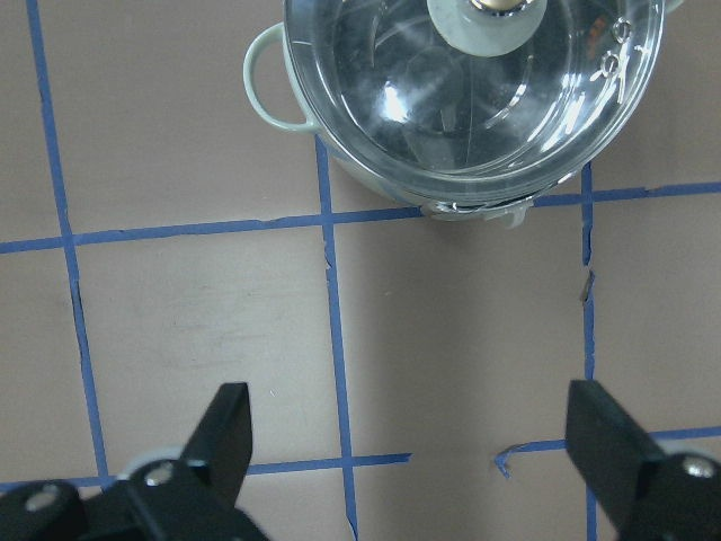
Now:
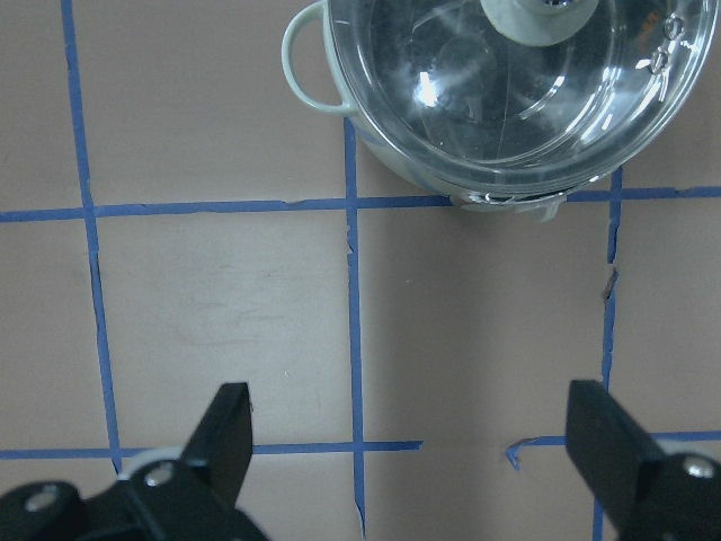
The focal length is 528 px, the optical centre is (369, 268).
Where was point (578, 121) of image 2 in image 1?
[542, 127]
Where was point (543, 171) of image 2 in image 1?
[509, 178]
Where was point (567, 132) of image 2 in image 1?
[532, 138]
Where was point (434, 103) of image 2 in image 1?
[399, 116]
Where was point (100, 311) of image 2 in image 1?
[83, 339]
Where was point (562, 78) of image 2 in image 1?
[524, 86]
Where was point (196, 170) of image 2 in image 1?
[172, 194]
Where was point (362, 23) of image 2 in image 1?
[320, 42]
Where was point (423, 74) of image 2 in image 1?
[386, 90]
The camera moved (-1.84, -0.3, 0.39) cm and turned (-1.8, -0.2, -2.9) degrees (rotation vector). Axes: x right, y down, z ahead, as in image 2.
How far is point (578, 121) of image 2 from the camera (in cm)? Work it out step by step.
In image 1: (542, 127)
Lens distortion: small
With the camera's turn undone = (542, 127) rotated by (1.8, 0.2, 2.9) degrees = (553, 118)
Parallax in x = 553 - 578 = -25 px
Pixels from centre = 553 - 369 = 184 px
Depth = (focal length * move right - pixels from centre * move ahead) / parallax = (528 * (-1.84) - 184 * 0.39) / (-25) = (-971.52 - 71.76) / (-25) = -1043.28 / (-25) = 41.7 cm
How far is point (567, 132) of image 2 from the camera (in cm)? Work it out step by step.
In image 1: (532, 138)
Lens distortion: small
With the camera's turn undone = (532, 138) rotated by (1.8, 0.2, 2.9) degrees = (542, 129)
Parallax in x = 542 - 567 = -25 px
Pixels from centre = 542 - 369 = 173 px
Depth = (focal length * move right - pixels from centre * move ahead) / parallax = (528 * (-1.84) - 173 * 0.39) / (-25) = (-971.52 - 67.47) / (-25) = -1038.99 / (-25) = 41.6 cm
